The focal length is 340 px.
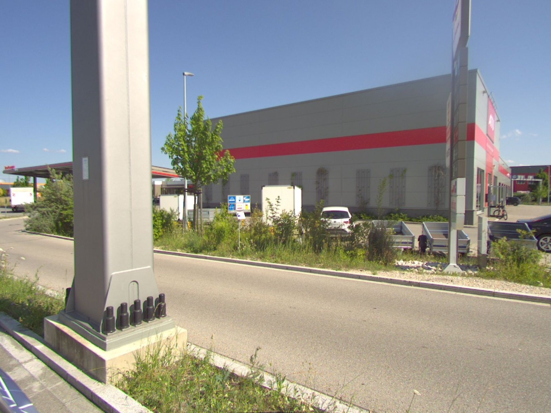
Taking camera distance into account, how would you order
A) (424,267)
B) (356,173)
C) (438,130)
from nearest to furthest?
(424,267), (438,130), (356,173)

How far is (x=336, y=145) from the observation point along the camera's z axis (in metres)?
25.7

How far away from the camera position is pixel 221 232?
11.0m

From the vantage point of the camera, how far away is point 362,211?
79.9ft

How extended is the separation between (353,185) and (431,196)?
5.27 meters

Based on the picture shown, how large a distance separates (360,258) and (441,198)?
1595 cm

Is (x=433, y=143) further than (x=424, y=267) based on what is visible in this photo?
Yes

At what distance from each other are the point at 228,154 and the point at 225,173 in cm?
80

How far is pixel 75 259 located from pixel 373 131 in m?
20.0

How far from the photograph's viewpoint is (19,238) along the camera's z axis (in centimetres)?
1755

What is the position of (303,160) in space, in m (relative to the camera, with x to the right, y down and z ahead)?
(2.27, -3.60, 27.53)

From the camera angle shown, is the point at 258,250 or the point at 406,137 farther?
the point at 406,137

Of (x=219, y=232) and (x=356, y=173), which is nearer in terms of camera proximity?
(x=219, y=232)

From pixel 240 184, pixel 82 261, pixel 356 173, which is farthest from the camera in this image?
pixel 240 184

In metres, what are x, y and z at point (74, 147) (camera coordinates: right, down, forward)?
(-1.97, -0.56, 3.34)

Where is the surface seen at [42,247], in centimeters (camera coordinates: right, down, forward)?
(-906, 158, 1325)

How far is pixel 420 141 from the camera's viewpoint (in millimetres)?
22226

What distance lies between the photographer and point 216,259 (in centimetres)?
912

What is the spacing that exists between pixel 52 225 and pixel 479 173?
86.2ft

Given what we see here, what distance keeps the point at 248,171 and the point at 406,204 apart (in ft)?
46.3

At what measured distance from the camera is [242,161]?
103ft

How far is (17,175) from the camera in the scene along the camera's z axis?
60.9 meters

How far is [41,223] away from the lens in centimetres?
1864
